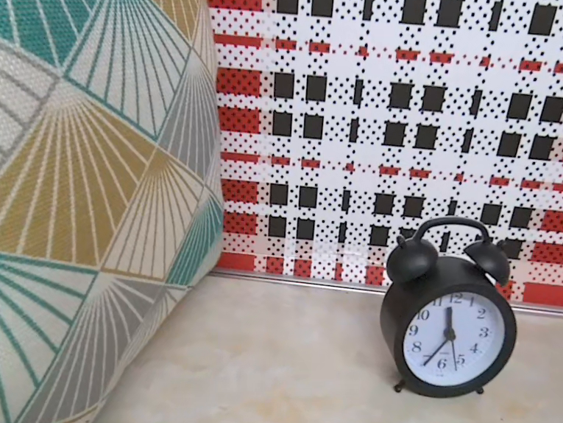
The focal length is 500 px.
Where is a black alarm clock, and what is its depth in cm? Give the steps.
Pixel: (447, 319)
Endpoints: (379, 314), (505, 300)
Size in the image = √((505 − 379)² + (314 − 300)²) = 127 px
True size ≈ 8.3 cm
Distance from the camera = focal length × true size ÷ size in the image = 500 × 8.3 ÷ 127 = 32.7 cm
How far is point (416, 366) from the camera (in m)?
0.351
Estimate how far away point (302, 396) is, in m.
0.352
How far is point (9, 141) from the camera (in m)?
0.184
